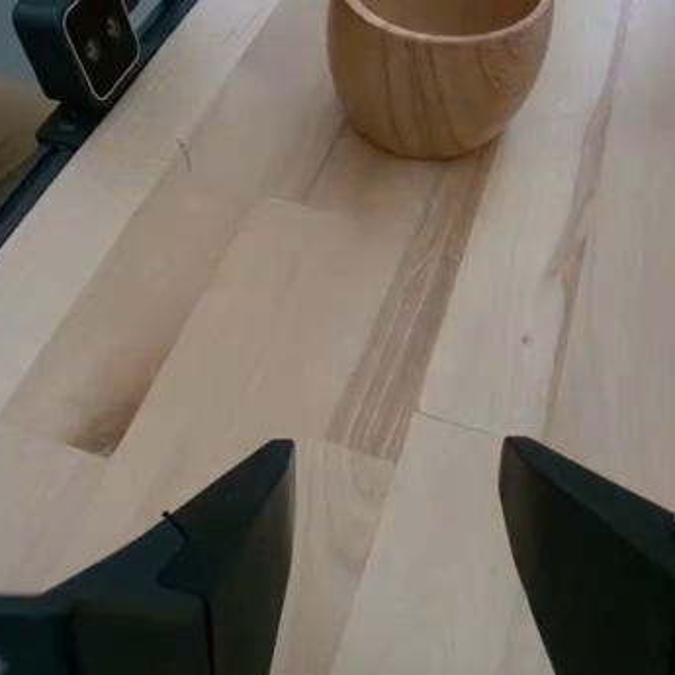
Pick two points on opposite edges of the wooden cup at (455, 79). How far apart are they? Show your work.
Physical span ~ 8.4 cm
Opposite edges: (333, 79), (535, 79)
Apparent span = 535 - 333 = 202 px
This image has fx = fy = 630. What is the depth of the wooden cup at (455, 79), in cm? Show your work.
Depth = focal length * physical span / apparent span = 630 * 8.4 / 202 = 26.2 cm
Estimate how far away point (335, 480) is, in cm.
21.4
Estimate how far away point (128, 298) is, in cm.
25.2
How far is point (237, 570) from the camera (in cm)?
6.7
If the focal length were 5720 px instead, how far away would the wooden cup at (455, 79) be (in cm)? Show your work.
Depth = focal length * physical span / apparent span = 5720 * 8.4 / 202 = 237.9 cm
